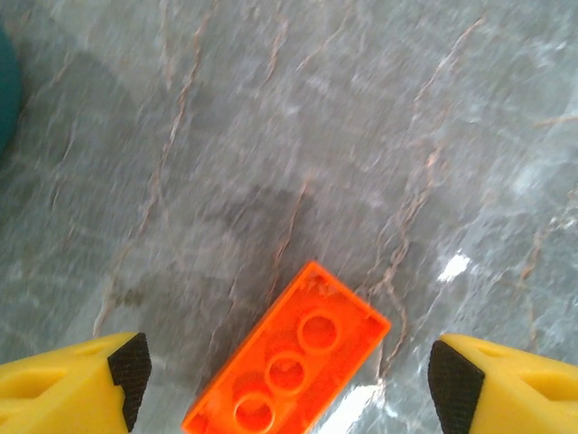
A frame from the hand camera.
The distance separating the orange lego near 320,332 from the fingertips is 2.0 centimeters.
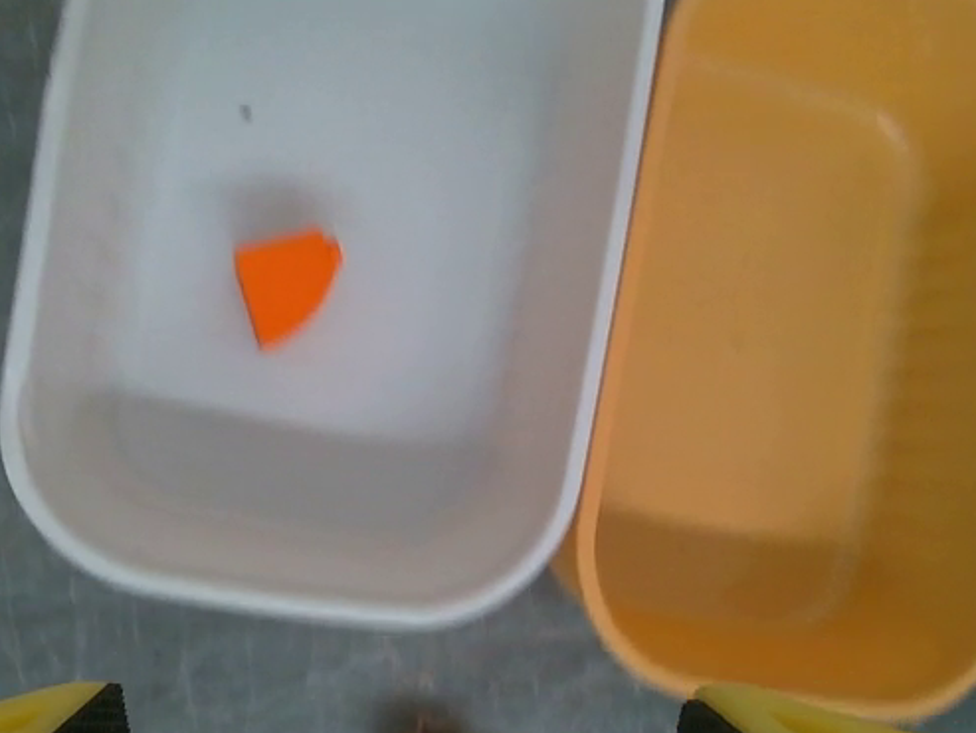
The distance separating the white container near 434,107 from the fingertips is 24.4 centimeters.
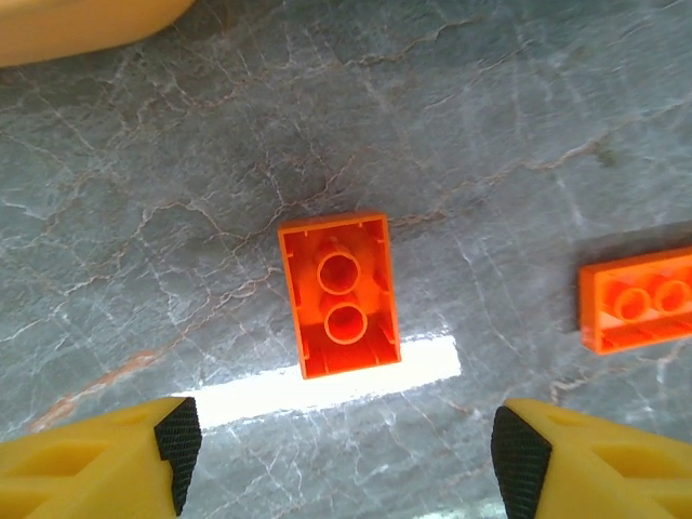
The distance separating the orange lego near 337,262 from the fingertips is 5.1 centimeters.
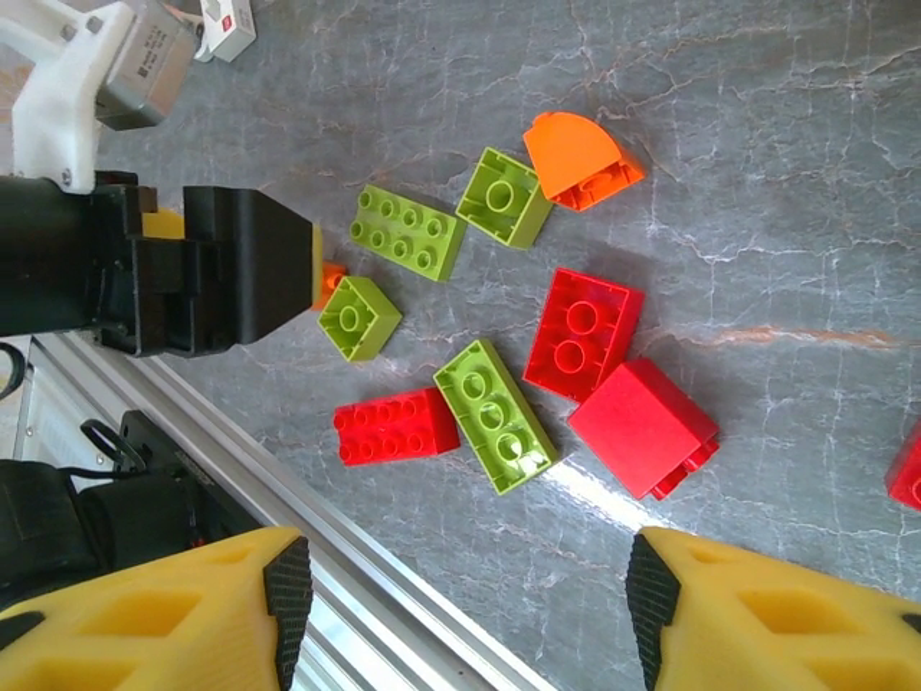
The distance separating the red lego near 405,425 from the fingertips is 18.2 centimeters.
